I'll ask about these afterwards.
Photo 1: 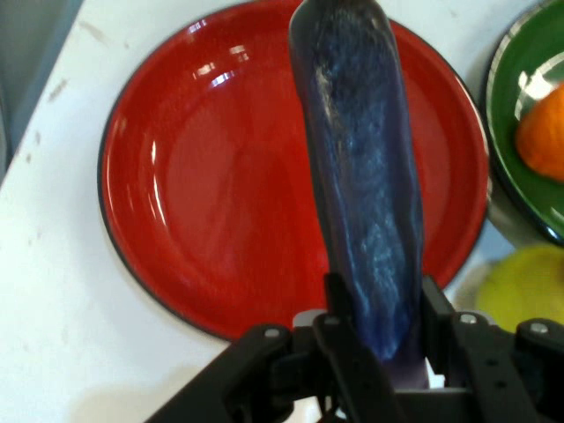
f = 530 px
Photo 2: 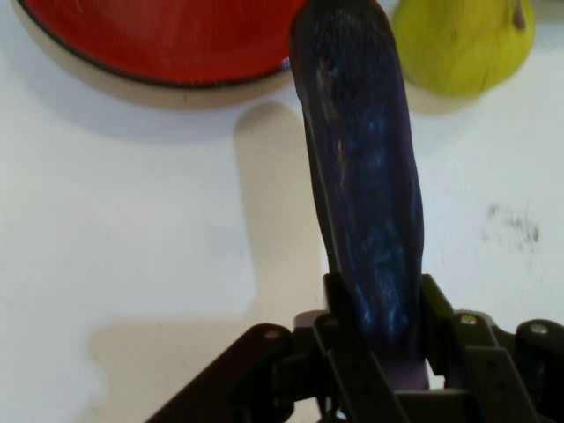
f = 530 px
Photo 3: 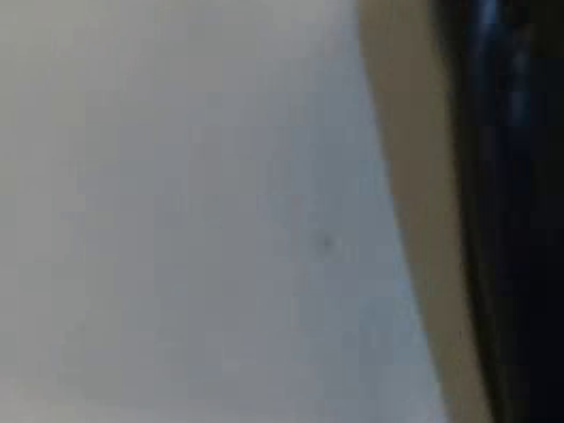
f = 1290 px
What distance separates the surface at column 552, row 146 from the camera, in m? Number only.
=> 0.193
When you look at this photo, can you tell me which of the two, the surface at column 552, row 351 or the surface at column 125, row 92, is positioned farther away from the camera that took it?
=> surface at column 125, row 92
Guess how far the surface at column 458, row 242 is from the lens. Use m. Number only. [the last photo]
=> 0.233
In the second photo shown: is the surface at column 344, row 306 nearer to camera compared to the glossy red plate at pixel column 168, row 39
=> yes
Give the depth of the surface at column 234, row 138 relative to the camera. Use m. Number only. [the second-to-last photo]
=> 0.332
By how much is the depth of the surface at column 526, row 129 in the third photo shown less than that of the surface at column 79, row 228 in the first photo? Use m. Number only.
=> 0.162
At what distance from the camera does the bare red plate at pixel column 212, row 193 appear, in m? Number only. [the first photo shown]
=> 0.358
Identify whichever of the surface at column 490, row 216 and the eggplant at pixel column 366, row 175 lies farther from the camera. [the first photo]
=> surface at column 490, row 216
